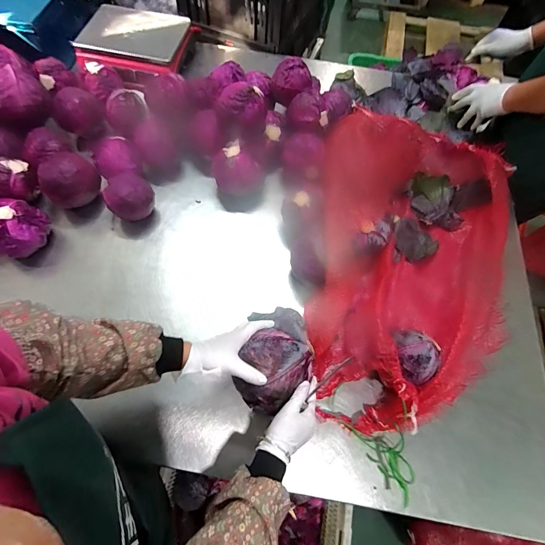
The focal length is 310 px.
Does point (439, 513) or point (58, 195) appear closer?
point (439, 513)

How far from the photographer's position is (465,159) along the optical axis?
0.897 meters

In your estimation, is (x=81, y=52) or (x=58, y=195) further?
(x=81, y=52)

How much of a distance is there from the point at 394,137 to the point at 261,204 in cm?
37.9

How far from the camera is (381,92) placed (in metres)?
1.025

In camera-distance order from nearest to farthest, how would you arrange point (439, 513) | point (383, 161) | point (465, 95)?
point (439, 513) < point (383, 161) < point (465, 95)

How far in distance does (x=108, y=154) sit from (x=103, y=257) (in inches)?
9.90

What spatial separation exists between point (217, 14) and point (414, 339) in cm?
127.4

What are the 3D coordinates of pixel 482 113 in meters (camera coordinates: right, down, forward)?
(0.598, -0.452, 0.921)

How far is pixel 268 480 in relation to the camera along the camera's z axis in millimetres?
421

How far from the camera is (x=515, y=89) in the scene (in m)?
0.835

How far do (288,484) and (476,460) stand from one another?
36.3 centimetres

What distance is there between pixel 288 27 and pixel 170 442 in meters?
1.391

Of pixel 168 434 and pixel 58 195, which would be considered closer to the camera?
pixel 168 434

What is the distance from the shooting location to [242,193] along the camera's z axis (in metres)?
0.827

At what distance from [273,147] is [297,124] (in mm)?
89

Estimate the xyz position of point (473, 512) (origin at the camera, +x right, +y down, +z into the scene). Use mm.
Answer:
(364, 436, 562)

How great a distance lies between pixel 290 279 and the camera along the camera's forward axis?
0.750m

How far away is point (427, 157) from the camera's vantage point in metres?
0.929

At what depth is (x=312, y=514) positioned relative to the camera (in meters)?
1.079

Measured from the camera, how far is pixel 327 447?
60.3 cm

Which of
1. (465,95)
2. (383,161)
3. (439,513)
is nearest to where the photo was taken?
(439,513)

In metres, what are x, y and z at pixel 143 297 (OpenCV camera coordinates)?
(-0.295, 0.057, 0.703)
